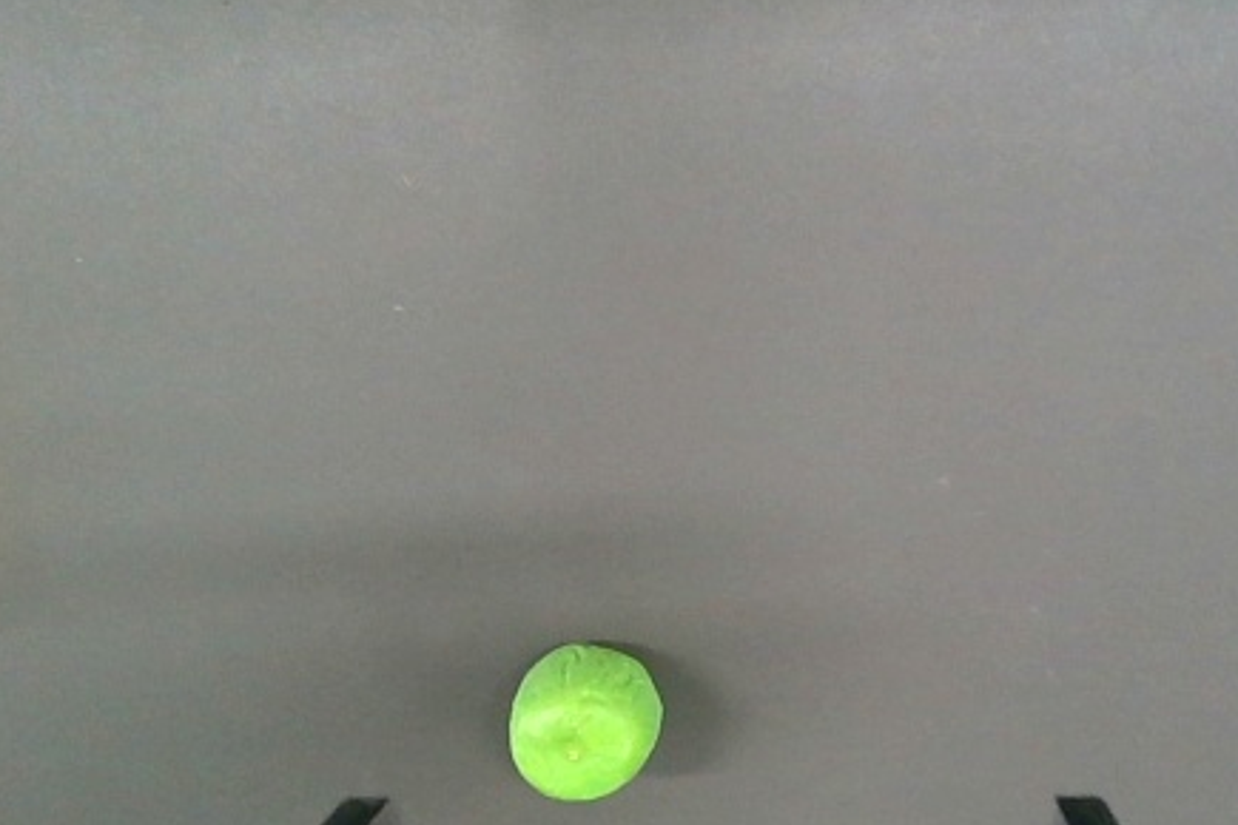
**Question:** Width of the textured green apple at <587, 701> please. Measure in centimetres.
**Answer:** 7.1 centimetres

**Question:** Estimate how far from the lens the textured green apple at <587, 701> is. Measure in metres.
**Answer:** 0.542 metres

